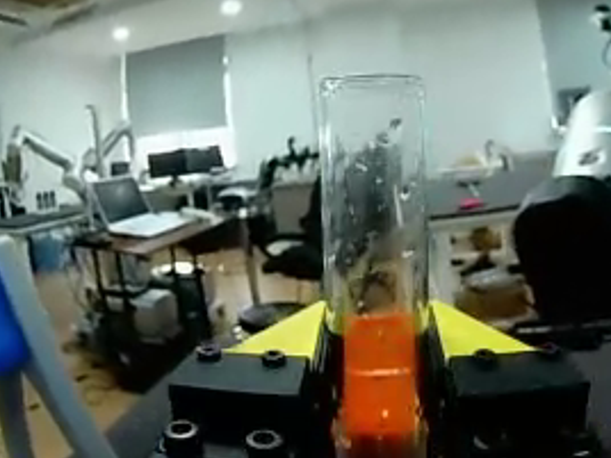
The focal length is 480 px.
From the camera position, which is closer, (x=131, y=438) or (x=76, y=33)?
(x=131, y=438)

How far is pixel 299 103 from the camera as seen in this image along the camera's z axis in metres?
5.30

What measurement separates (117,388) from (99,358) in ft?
1.40

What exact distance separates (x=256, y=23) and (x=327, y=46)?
2.866ft

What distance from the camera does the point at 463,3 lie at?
459.2cm

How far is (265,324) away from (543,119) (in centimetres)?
413.5

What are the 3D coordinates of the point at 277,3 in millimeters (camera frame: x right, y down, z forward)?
(-331, -2227, 4470)

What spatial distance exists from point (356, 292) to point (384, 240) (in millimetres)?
11

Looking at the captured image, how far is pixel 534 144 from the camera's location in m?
4.75

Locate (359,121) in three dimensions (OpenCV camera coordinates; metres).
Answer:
(0.009, -0.019, 0.084)

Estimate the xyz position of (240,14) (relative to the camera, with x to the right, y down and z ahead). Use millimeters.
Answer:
(-740, -2228, 4755)

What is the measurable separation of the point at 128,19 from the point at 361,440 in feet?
16.68

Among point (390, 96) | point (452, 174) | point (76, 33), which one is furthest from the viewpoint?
point (76, 33)

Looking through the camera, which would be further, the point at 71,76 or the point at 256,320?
the point at 71,76

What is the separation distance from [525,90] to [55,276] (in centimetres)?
519.6

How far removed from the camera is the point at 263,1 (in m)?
4.38

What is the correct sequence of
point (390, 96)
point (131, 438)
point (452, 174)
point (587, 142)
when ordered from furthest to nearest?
point (452, 174) > point (131, 438) > point (587, 142) > point (390, 96)

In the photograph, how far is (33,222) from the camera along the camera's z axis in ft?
9.16

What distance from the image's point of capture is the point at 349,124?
8.4 centimetres

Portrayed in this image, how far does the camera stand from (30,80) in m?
4.62

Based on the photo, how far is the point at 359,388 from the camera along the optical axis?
93mm

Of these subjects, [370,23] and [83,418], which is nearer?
[83,418]

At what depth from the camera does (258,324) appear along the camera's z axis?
77.18 inches
